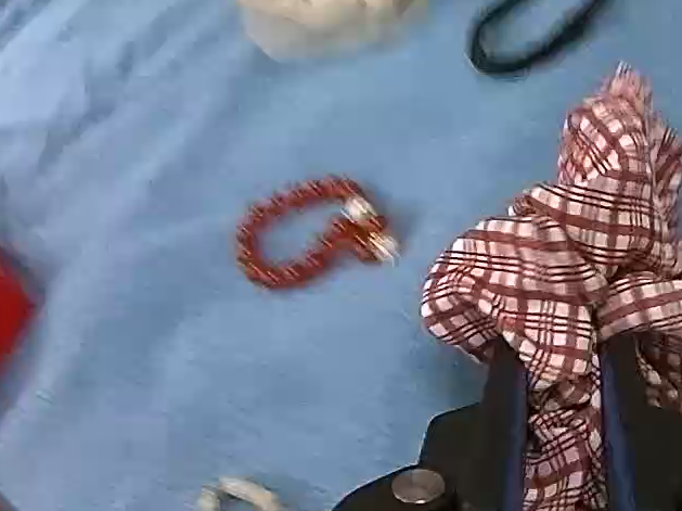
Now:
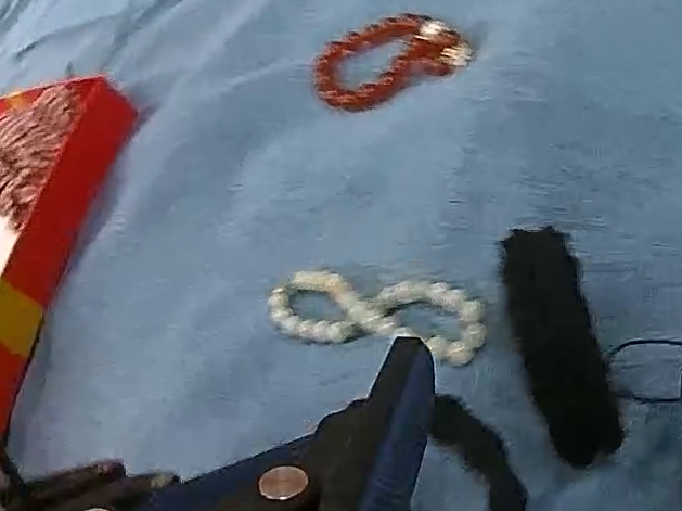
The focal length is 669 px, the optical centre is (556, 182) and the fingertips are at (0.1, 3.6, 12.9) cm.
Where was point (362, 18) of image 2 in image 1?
[288, 177]
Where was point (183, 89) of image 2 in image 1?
[105, 238]
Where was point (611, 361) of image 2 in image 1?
out of view
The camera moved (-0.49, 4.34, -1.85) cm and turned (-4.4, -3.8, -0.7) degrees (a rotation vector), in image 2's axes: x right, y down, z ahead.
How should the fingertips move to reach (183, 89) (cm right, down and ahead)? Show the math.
Match in image 1: (105, 238)
Lens distortion: too large to triangulate
Depth ≈ 26.8 cm
Right of the camera ≈ -17.0 cm
Down from the camera ≈ -4.2 cm
Offset = (right, down, depth) - fingertips = (-17.0, -4.2, 26.8) - (0.1, 3.6, 12.9) = (-17.1, -7.8, 13.9) cm
Between the fingers? no
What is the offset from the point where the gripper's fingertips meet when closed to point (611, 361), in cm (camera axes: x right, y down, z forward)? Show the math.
Match in image 1: out of view, so can't triangulate
Depth ≈ 14.8 cm
Right of the camera = (x - centre x) × depth / focal length = (611 - 556) × 14.8 / 669 = 1.2 cm
Down from the camera = (y - centre y) × depth / focal length = (361 - 182) × 14.8 / 669 = 4.0 cm
Offset = (right, down, depth) - fingertips = (1.2, 4.0, 14.8) - (0.1, 3.6, 12.9) = (1.1, 0.4, 1.9) cm
Between the fingers? no
